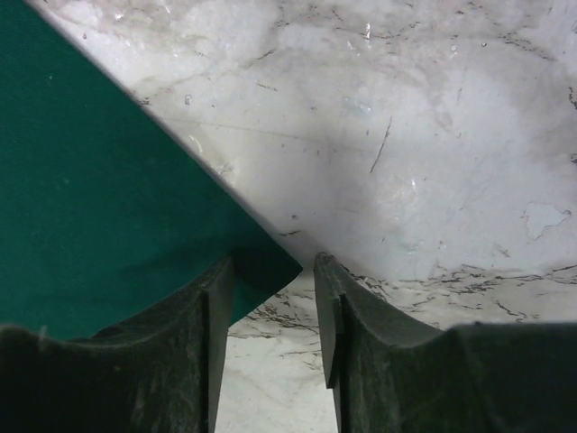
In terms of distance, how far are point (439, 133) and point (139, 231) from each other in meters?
0.125

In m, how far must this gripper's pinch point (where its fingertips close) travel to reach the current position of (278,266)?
0.004

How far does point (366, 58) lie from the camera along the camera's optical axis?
0.379ft

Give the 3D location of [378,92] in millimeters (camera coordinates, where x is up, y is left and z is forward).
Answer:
(43, -30, 120)

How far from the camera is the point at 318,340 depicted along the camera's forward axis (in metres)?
0.172

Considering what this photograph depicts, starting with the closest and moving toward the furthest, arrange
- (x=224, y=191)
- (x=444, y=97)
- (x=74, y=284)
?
(x=444, y=97)
(x=224, y=191)
(x=74, y=284)

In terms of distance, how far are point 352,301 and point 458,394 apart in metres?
0.059

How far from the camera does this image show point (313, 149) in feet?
0.428

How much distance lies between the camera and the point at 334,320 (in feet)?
0.285

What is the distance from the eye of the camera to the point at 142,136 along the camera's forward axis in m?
0.133

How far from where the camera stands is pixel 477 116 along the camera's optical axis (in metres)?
0.120

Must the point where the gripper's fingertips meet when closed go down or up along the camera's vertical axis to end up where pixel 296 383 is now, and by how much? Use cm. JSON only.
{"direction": "down", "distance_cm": 7.0}

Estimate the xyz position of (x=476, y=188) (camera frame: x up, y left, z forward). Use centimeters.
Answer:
(1.1, -6.9, 13.1)

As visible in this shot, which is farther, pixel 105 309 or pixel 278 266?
pixel 105 309

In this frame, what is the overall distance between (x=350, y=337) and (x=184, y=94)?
0.102 meters

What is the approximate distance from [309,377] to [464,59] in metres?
0.159

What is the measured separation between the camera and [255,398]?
0.643 feet

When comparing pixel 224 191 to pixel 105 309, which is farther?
pixel 105 309

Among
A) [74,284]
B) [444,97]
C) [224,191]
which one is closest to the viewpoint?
[444,97]

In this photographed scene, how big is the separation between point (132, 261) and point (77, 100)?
0.069 meters

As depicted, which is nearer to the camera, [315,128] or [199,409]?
[199,409]

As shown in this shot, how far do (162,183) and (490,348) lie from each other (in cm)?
13.1

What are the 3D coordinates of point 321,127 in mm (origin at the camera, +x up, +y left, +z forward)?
(32, -11, 127)

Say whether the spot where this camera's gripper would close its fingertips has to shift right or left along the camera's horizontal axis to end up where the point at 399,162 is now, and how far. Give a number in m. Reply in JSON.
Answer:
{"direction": "right", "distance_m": 0.047}

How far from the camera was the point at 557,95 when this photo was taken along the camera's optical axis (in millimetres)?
115

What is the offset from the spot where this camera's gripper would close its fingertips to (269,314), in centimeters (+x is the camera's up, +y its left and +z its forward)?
(-2.7, 0.3, 1.8)

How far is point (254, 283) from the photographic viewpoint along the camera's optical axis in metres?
0.157
